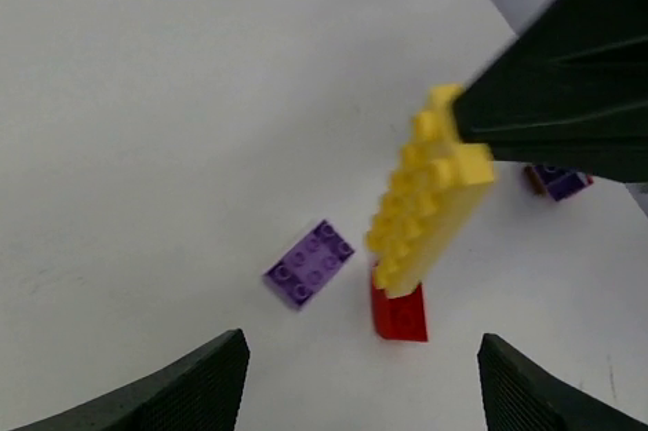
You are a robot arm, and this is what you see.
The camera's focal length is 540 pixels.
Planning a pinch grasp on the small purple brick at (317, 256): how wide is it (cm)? I'd put it at 3.1cm.
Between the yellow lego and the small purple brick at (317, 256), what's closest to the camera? The nearer one is the yellow lego.
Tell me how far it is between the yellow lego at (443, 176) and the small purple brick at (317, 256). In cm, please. The distance is about 22.0cm.
